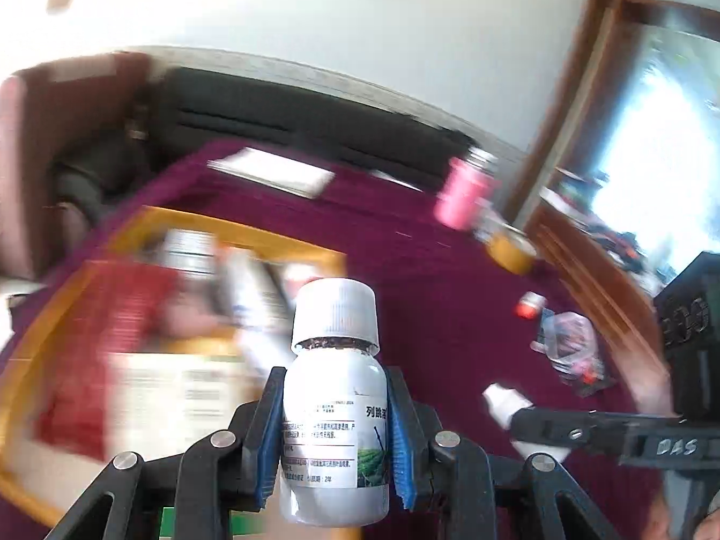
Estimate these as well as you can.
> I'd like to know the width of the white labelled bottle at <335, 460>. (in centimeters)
The white labelled bottle at <335, 460>: about 3.0cm.
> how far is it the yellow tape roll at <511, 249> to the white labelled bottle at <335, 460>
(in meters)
Straight line: 0.635m.
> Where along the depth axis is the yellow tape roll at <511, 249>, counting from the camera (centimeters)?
It's 58.7cm away.
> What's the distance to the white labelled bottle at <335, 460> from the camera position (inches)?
The depth is 3.2in.
